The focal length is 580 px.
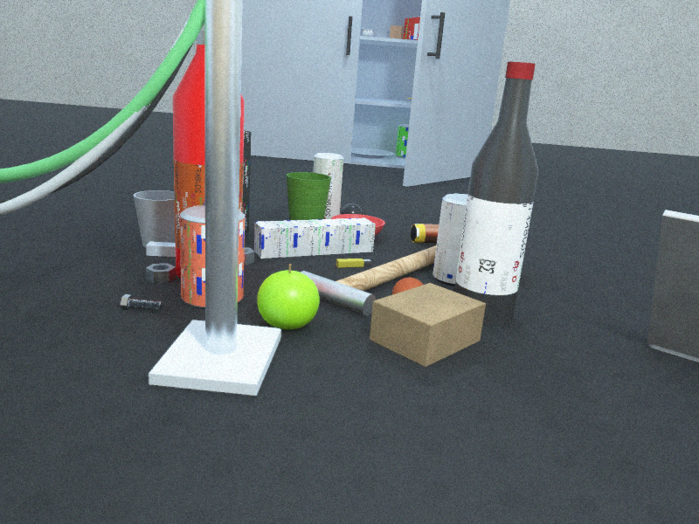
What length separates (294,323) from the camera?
0.63m

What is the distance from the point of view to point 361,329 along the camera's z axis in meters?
0.67

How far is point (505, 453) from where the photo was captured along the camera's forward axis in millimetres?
462

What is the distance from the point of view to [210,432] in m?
0.46

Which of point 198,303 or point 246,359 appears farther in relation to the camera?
point 198,303

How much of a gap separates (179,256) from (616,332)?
0.56 m

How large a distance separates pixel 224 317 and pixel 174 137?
0.981 feet

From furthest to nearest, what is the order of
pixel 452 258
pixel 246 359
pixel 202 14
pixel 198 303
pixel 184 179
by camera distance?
pixel 452 258 → pixel 184 179 → pixel 198 303 → pixel 246 359 → pixel 202 14

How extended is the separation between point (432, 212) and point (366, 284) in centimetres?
54.8

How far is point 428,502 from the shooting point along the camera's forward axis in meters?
0.40

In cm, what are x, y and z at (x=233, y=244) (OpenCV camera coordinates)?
(-10.4, -1.6, 52.5)

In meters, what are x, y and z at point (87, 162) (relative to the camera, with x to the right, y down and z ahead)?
(-0.230, -0.088, 0.514)

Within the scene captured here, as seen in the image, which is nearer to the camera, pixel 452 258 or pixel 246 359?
pixel 246 359

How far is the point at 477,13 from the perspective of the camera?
1569 mm

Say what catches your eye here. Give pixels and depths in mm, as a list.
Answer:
- hammer [369,280]: 770 mm
- plug [352,263]: 872 mm
- block [161,249]: 852 mm
- bottle [500,204]: 658 mm

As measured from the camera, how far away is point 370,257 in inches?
36.63

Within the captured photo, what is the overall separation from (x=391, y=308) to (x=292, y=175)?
0.46 m

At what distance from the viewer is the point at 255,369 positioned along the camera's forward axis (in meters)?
0.53
